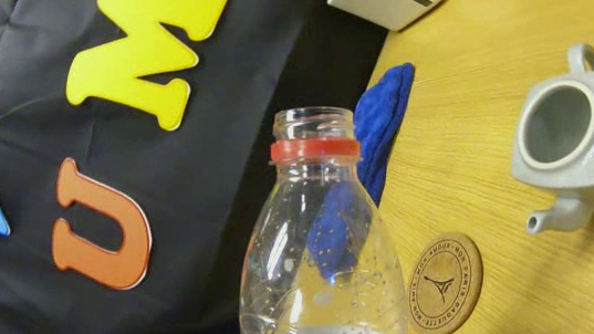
1. What's the z-distance of the surface at [153, 311] from the camera?
0.691 metres
2. Where along the depth axis is the surface at [301, 305], counting from the camera?
0.092 metres
3. Less than 1 metre between the lens and the surface at [302, 76]? Reply YES or NO.
YES
4. Let me know the depth of the surface at [287, 199].
0.102 metres
5. Which is at less depth: the surface at [235, 200] or the surface at [278, 301]?
the surface at [278, 301]
6. I want to know how far the surface at [50, 63] is from the camera.
0.627 metres
